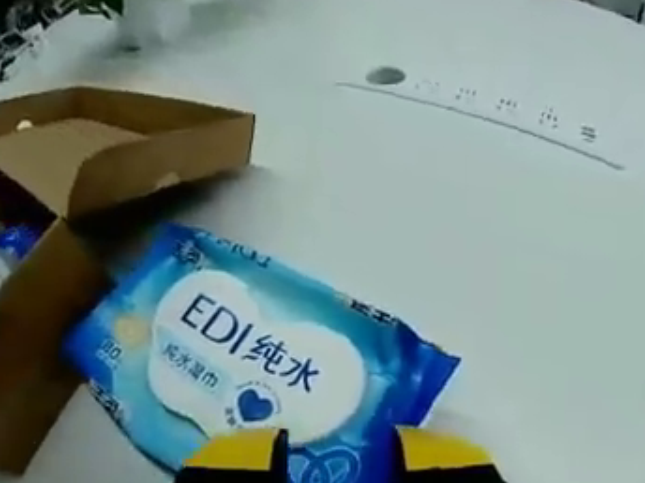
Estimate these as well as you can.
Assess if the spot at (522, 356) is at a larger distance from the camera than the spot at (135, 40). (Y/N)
N
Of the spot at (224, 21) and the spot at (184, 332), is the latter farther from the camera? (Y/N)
N
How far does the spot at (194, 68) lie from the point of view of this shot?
The estimated depth of the spot at (194, 68) from the camera is 47.3 centimetres.
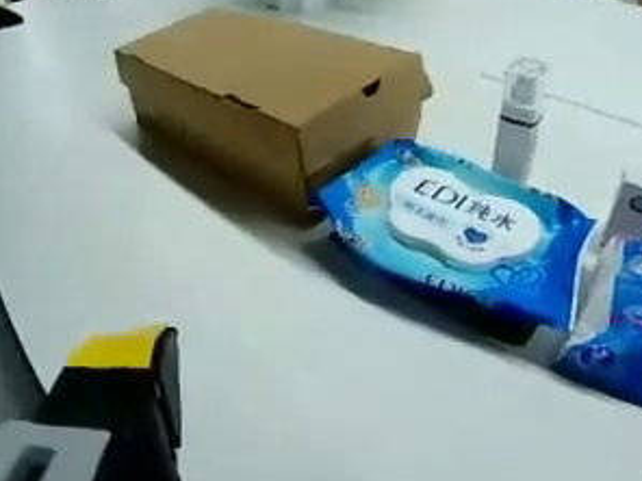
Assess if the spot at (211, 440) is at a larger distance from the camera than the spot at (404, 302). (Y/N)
N
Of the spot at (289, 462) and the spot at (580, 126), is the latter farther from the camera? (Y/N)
Y
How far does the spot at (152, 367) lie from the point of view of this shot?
The estimated depth of the spot at (152, 367) from the camera is 9.8 centimetres.
